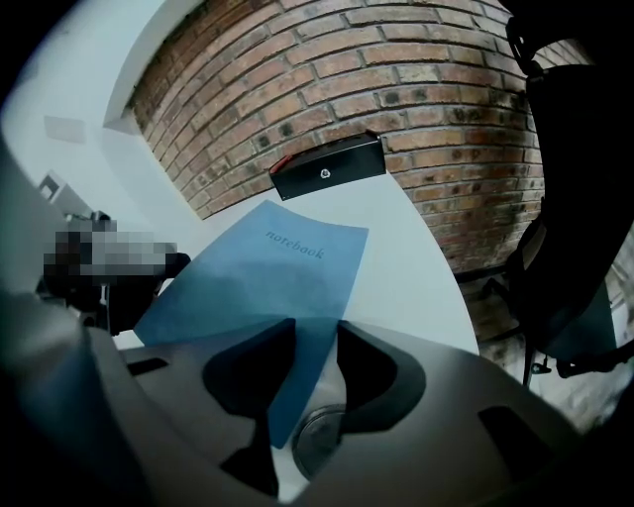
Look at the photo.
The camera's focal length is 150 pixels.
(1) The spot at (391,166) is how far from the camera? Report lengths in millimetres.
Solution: 376 millimetres
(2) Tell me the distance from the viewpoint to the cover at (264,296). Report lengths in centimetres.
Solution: 11.8 centimetres
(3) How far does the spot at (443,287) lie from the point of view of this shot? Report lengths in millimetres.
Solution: 101 millimetres
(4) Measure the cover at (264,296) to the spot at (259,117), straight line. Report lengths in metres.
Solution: 0.473 metres
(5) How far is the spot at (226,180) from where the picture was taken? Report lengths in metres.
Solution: 0.479 metres
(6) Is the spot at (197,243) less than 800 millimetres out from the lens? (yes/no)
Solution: yes
